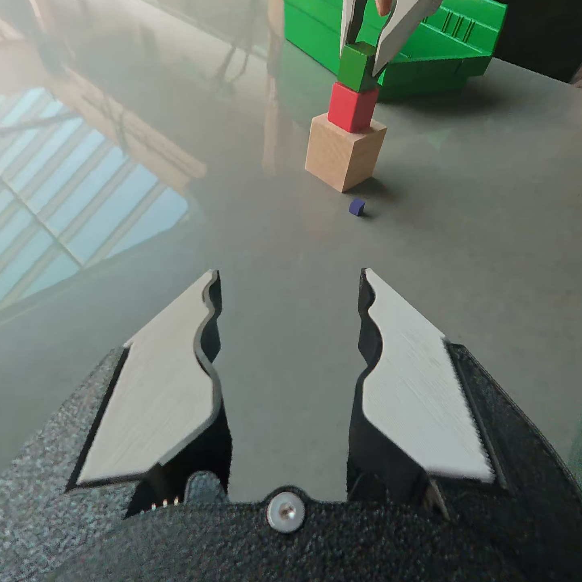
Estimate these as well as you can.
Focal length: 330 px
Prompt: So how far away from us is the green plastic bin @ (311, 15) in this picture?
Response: 20.3 in

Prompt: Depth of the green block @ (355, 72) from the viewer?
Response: 10.4 in

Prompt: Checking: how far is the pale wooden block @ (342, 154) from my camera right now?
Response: 11.8 in

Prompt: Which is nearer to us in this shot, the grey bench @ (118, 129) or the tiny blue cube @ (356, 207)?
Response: the tiny blue cube

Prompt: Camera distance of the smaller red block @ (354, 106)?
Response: 10.9 in

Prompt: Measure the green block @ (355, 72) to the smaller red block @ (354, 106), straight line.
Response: 0.9 in

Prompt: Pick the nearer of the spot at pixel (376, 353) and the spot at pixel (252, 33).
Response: the spot at pixel (376, 353)

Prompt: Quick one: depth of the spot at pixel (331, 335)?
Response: 8.5 in

